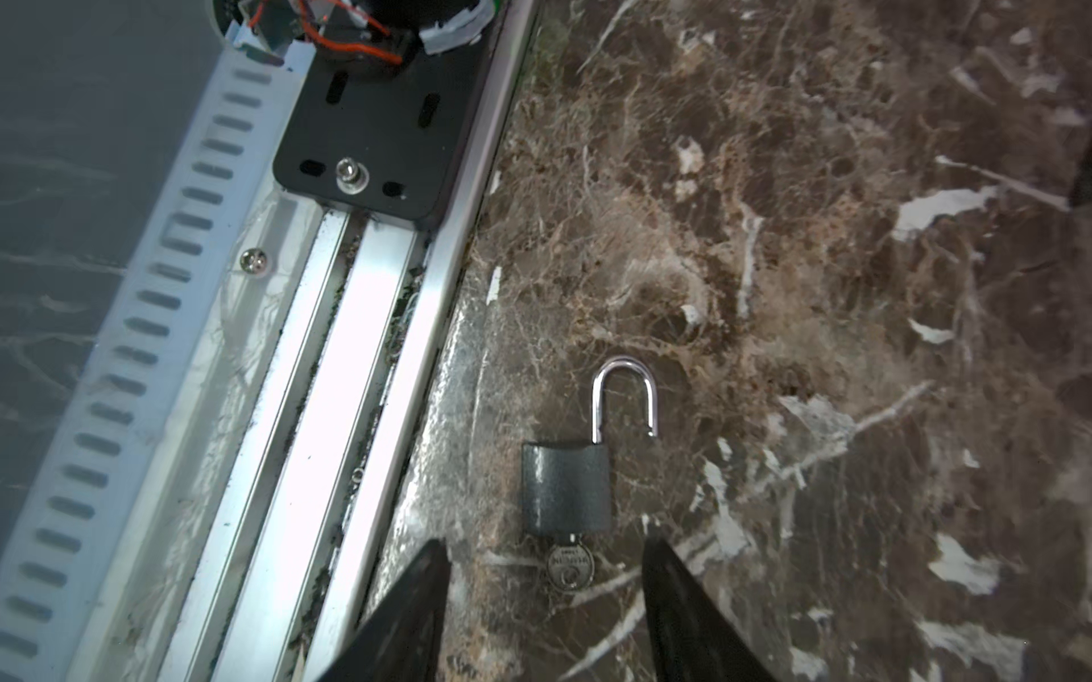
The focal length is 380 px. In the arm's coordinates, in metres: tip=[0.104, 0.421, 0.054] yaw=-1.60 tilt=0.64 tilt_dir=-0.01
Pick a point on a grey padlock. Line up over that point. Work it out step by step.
Grey padlock: pixel (566, 490)
Spot straight below the gripper: (540, 519)
Error right in the picture ≈ 0.009 m
Error up in the picture ≈ 0.008 m
Picture right, in the arm's axes = (cos(yaw), sin(yaw)) = (cos(-1.60), sin(-1.60)) = (-0.029, -1.000)
Picture up, in the arm's axes = (-sin(yaw), cos(yaw)) = (1.000, -0.029)
Move = error right * picture right + error up * picture up = 0.009 * (-0.029, -1.000) + 0.008 * (1.000, -0.029) = (0.008, -0.009) m
Goal = tip + move = (0.104, 0.421) + (0.008, -0.009) = (0.112, 0.412) m
Length of the move = sqrt(0.008^2 + (-0.009)^2) = 0.012 m
Lined up already (within 0.02 m)? 0.012 < 0.02, so yes
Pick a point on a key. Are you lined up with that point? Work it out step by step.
Key: pixel (569, 567)
Spot straight below the gripper: (540, 519)
Error right in the picture ≈ 0.011 m
Error up in the picture ≈ -0.018 m
Picture right, in the arm's axes = (cos(yaw), sin(yaw)) = (cos(-1.60), sin(-1.60)) = (-0.029, -1.000)
Picture up, in the arm's axes = (-sin(yaw), cos(yaw)) = (1.000, -0.029)
Move = error right * picture right + error up * picture up = 0.011 * (-0.029, -1.000) + (-0.018) * (1.000, -0.029) = (-0.018, -0.010) m
Goal = tip + move = (0.104, 0.421) + (-0.018, -0.010) = (0.086, 0.411) m
Length of the move = sqrt((-0.018)^2 + (-0.010)^2) = 0.021 m
Lined up (within 0.02 m)? 0.021 >= 0.02, so no
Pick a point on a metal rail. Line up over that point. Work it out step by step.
Metal rail: pixel (365, 330)
Spot straight below the gripper: (540, 519)
Error right in the picture ≈ -0.070 m
Error up in the picture ≈ 0.064 m
Picture right, in the arm's axes = (cos(yaw), sin(yaw)) = (cos(-1.60), sin(-1.60)) = (-0.029, -1.000)
Picture up, in the arm's axes = (-sin(yaw), cos(yaw)) = (1.000, -0.029)
Move = error right * picture right + error up * picture up = -0.070 * (-0.029, -1.000) + 0.064 * (1.000, -0.029) = (0.066, 0.068) m
Goal = tip + move = (0.104, 0.421) + (0.066, 0.068) = (0.170, 0.489) m
Length of the move = sqrt(0.066^2 + 0.068^2) = 0.095 m
Lined up already (within 0.02 m)? 0.095 >= 0.02, so no
